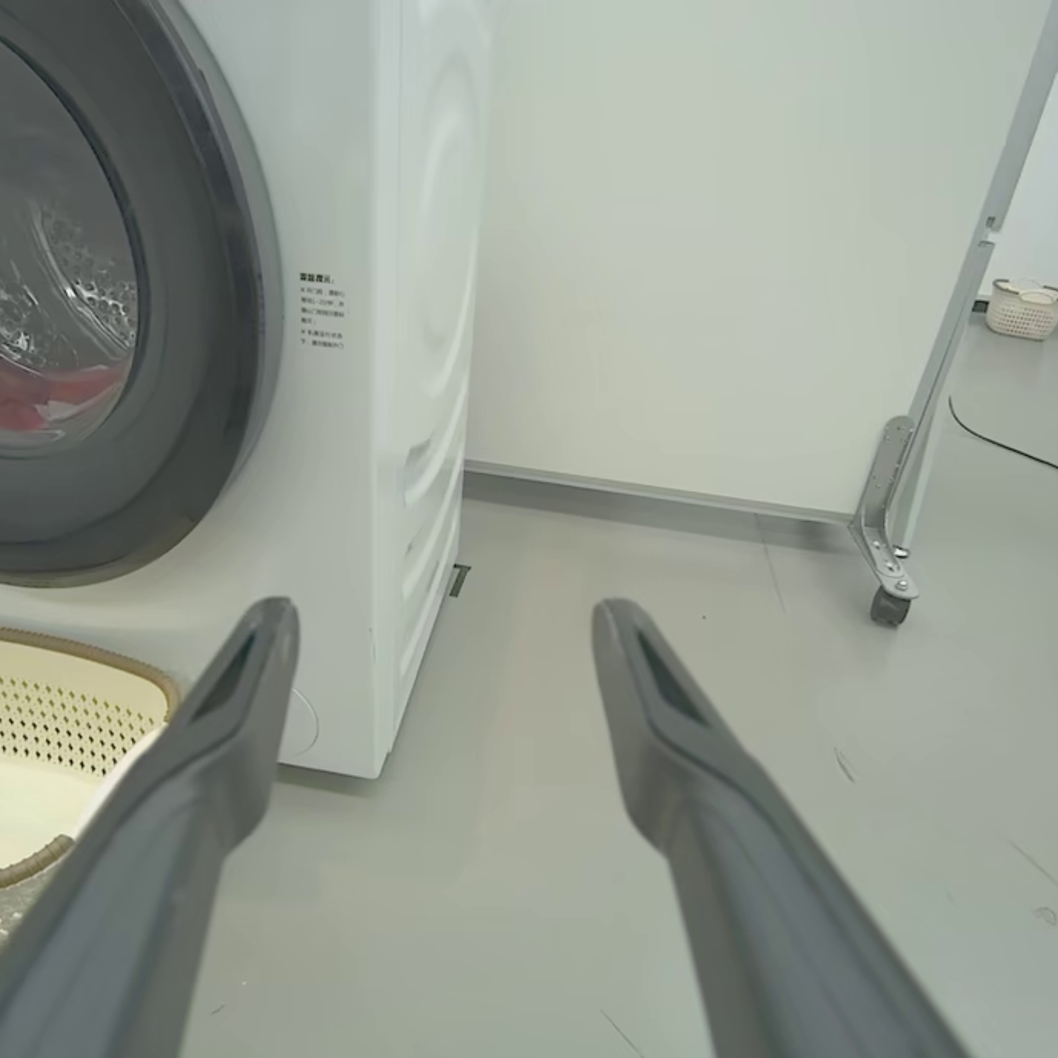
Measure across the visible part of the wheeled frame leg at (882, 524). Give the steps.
True size ~ 25.3 cm
Edges: (881, 437), (884, 626)
Size in pixels = sqrt((884 - 881)**2 + (626 - 437)**2) = 189 px
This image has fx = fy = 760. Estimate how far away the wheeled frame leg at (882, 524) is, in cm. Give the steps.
Distance = focal length * true size / size in pixels = 760 * 25.3 / 189 = 101.7 cm
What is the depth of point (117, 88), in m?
0.40
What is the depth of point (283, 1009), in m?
0.54
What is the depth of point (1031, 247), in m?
2.22
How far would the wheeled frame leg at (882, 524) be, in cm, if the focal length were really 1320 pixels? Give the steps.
Distance = focal length * true size / size in pixels = 1320 * 25.3 / 189 = 176.7 cm
